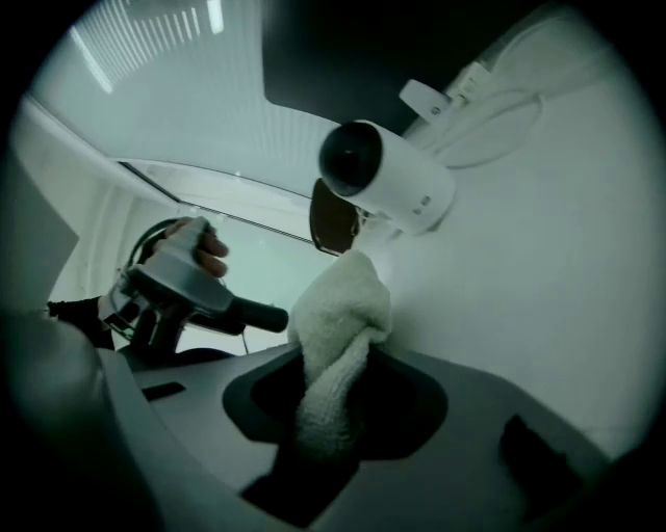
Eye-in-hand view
Q1. Let me know the depth of the point at (x=479, y=309). (Unit: centimeters)
A1. 6.6 cm

Q2. Which of the two, the point at (x=375, y=168) or the point at (x=247, y=182), is further from the camera?
A2. the point at (x=247, y=182)

Q3. So how far is the cloth located at (x=338, y=313) from the point at (x=325, y=160) in centimeters?
A3. 11.8 cm

Q4. So is the cloth located at (x=338, y=313) further from the camera than 4.4 cm, would you say?
A4. yes

